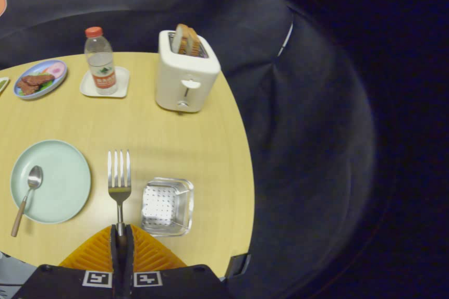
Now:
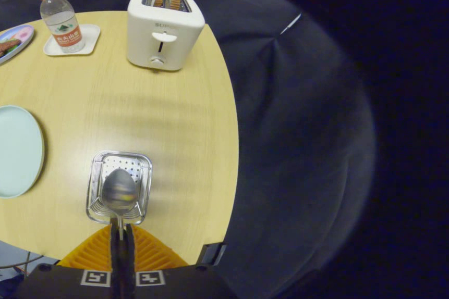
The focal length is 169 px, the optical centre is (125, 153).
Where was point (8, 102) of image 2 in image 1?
[49, 137]
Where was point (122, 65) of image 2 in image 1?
[152, 109]
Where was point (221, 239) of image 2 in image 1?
[246, 251]
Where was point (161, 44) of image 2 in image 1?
[187, 89]
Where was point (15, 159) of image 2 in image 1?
[59, 189]
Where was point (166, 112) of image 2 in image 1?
[192, 148]
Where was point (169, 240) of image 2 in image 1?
[200, 257]
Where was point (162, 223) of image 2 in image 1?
[195, 240]
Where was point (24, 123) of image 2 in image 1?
[70, 157]
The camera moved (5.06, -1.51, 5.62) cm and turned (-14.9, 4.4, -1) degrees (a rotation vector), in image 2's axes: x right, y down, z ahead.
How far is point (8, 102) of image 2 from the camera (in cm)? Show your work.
In image 1: (49, 137)
Lens distortion: too large to triangulate
Estimated depth: about 30.6 cm
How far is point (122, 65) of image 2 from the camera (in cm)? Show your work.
In image 1: (152, 109)
Lens distortion: too large to triangulate
Estimated depth: about 31.8 cm
